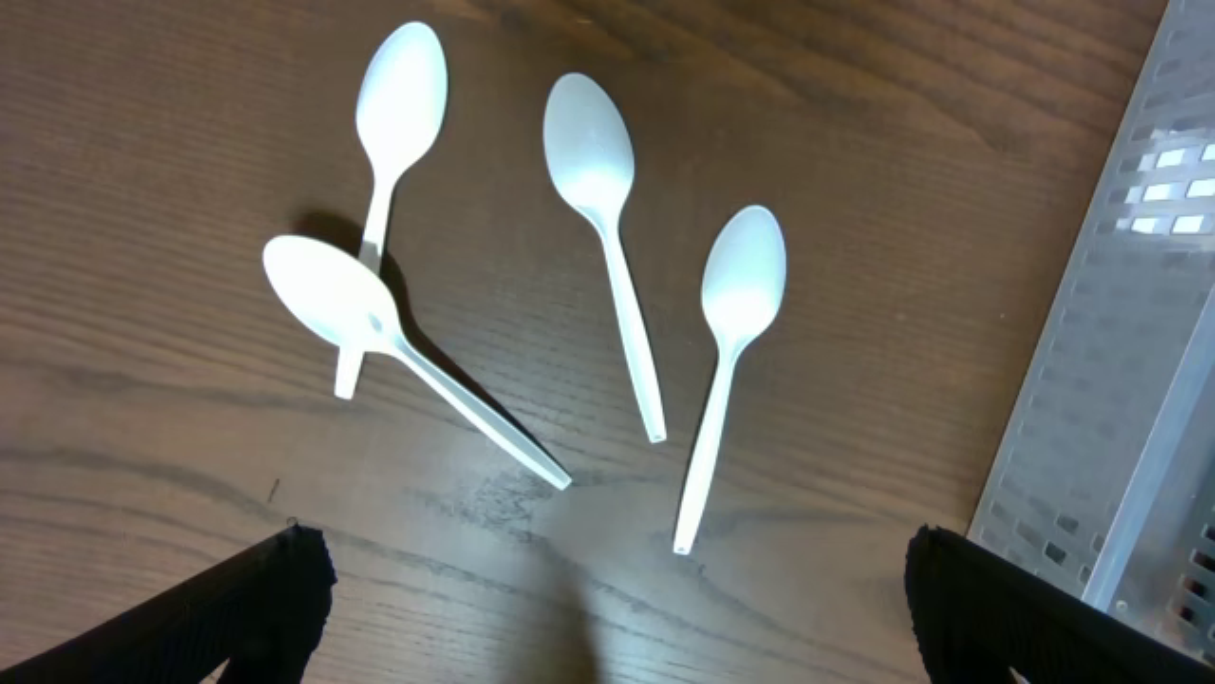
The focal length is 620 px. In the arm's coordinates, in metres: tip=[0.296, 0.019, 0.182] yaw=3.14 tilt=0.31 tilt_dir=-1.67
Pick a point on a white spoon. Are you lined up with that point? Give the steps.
White spoon: pixel (589, 149)
Where the gripper would land: (596, 354)
Gap right in the picture ≈ -0.003 m
Gap up in the picture ≈ 0.091 m
Picture right, in the arm's axes = (cos(yaw), sin(yaw)) = (cos(3.14), sin(3.14)) = (-1.000, 0.002)
Picture up, in the arm's axes = (-sin(yaw), cos(yaw)) = (-0.002, -1.000)
Move = gap right · picture right + gap up · picture up = -0.003 · (-1.000, 0.002) + 0.091 · (-0.002, -1.000) = (0.003, -0.091) m
Goal = tip + move = (0.296, 0.019) + (0.003, -0.091) = (0.299, -0.072) m
Distance to move = √(0.003² + (-0.091)²) = 0.091 m
Lined up (within 0.02 m)? 0.091 ≥ 0.02, so no
